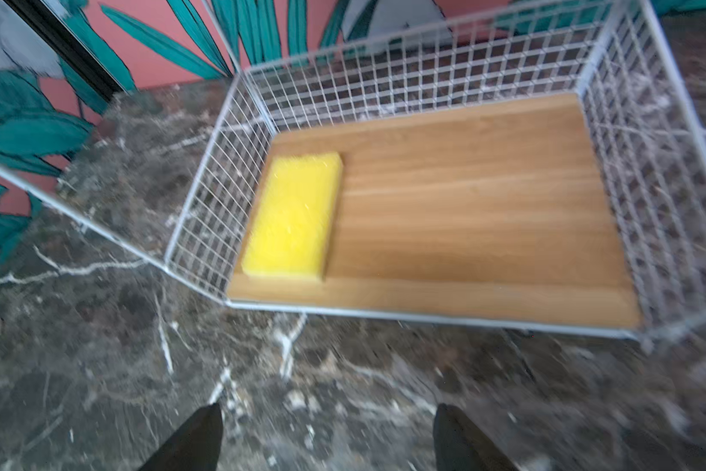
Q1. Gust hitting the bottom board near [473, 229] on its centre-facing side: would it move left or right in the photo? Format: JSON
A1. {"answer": "right"}

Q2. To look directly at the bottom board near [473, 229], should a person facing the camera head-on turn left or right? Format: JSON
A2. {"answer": "left"}

